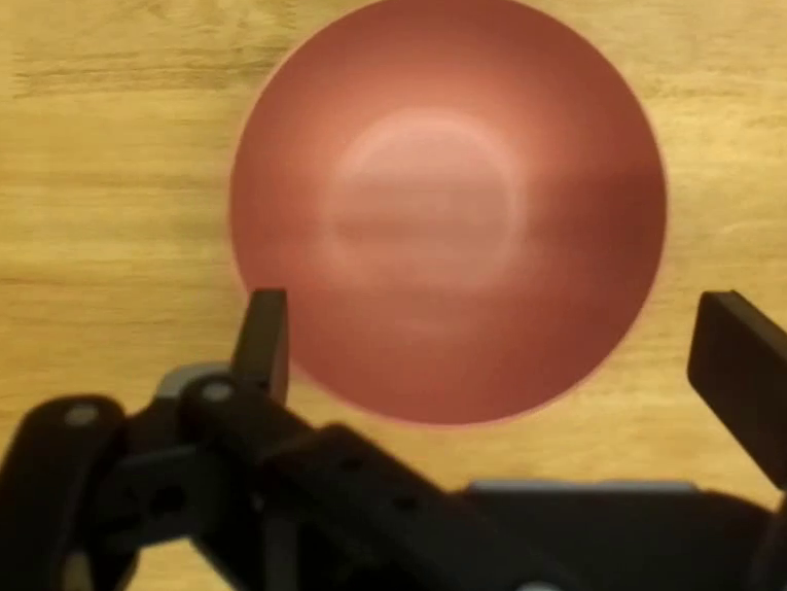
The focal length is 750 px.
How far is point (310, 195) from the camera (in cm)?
36.0
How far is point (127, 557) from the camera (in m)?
0.114
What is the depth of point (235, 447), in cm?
10.2
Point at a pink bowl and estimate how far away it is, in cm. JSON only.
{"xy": [449, 183], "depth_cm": 36.5}
